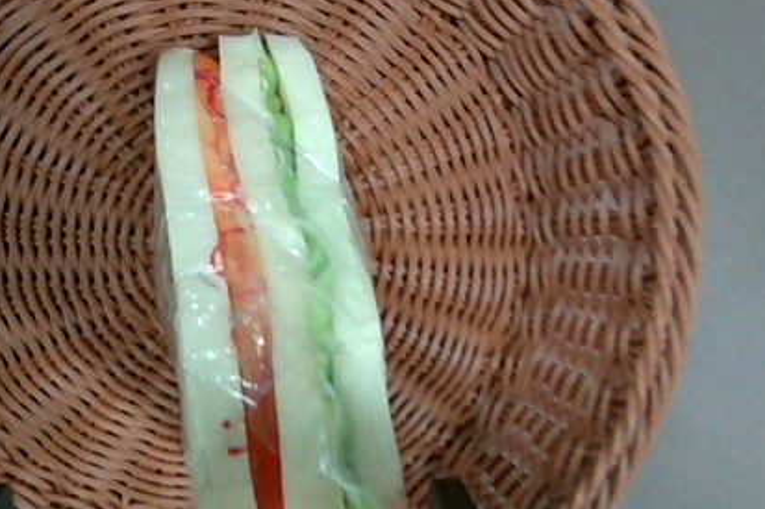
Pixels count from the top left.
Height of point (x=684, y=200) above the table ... 5.8 cm
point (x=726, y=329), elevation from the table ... 0.0 cm
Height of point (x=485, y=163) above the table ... 1.7 cm
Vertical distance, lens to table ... 26.4 cm
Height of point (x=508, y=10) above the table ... 3.3 cm
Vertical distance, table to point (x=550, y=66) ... 3.5 cm
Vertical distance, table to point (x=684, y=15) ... 0.0 cm
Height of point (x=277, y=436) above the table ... 11.6 cm
